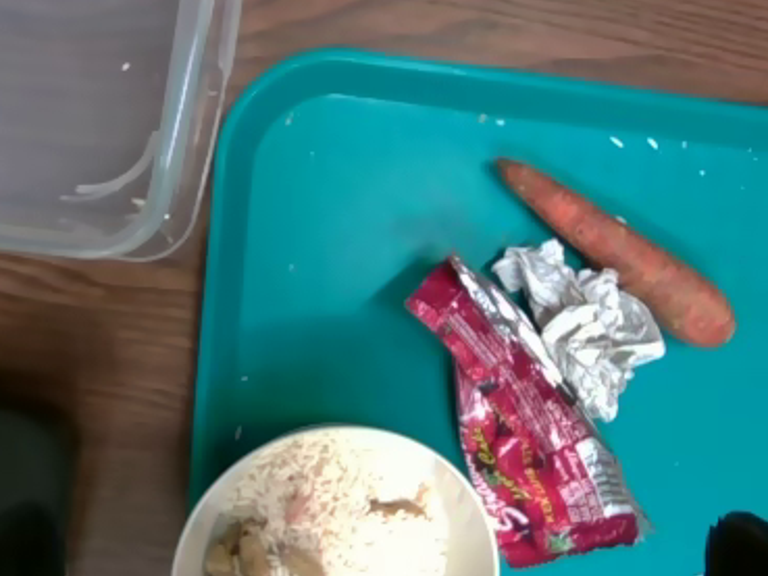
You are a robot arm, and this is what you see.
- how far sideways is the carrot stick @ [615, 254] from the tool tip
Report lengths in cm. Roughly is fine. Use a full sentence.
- Compared with the fingertips, the carrot stick @ [615, 254] sits off to the side by 9 centimetres to the right.
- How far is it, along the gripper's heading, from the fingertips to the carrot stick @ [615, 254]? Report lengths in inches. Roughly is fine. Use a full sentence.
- Measured along the approach axis, the fingertips are short of the carrot stick @ [615, 254] by 7 inches.
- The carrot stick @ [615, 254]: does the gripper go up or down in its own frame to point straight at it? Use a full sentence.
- For pointing at the carrot stick @ [615, 254], the required vertical shift in the gripper's own frame is down.
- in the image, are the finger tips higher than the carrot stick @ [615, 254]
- No.
